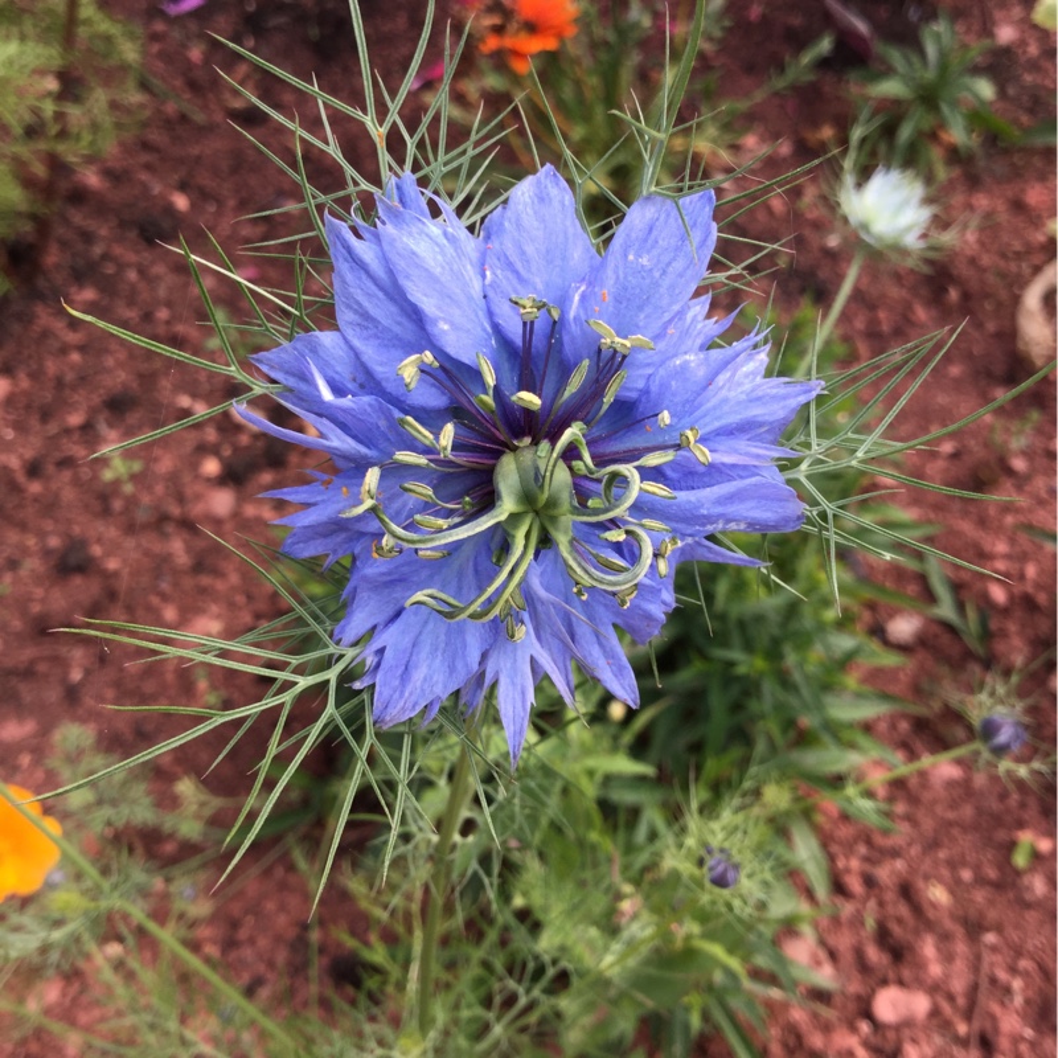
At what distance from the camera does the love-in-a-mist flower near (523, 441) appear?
0.104m.
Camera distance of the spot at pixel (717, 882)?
0.155m.
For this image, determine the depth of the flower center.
0.100m.
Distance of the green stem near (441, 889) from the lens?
0.133m.
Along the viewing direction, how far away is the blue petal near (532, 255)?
0.099m.
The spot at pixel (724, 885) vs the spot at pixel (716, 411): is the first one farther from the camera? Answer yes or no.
Yes.
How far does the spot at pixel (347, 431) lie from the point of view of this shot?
0.097m.
